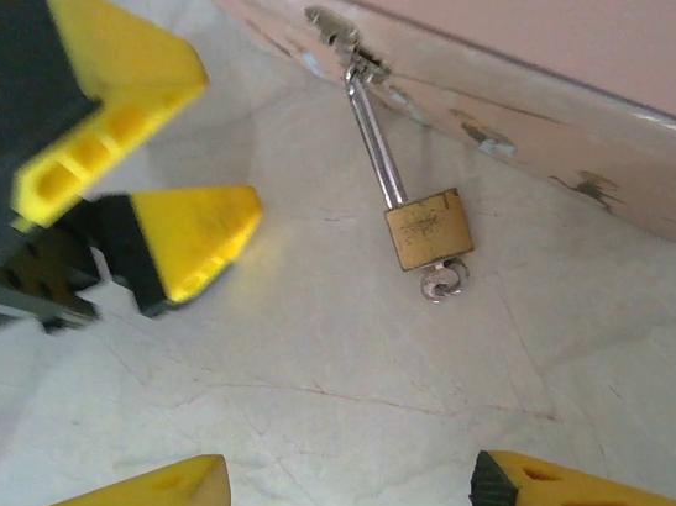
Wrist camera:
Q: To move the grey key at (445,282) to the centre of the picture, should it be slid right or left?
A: Left
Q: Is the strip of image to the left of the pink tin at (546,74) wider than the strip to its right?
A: Yes
